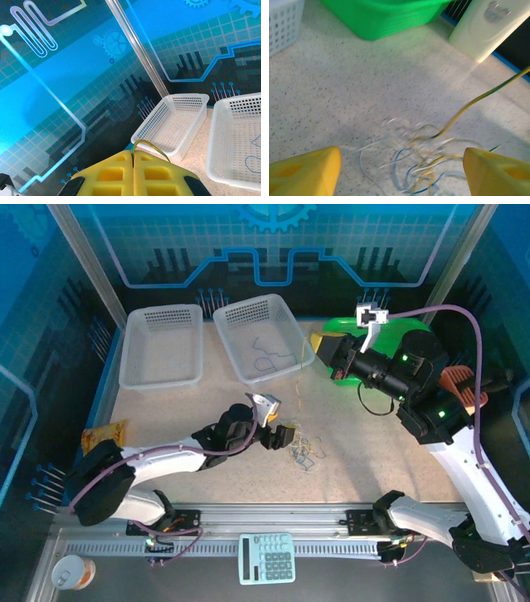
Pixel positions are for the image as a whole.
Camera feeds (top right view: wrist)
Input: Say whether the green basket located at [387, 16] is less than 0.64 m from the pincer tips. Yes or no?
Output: Yes.
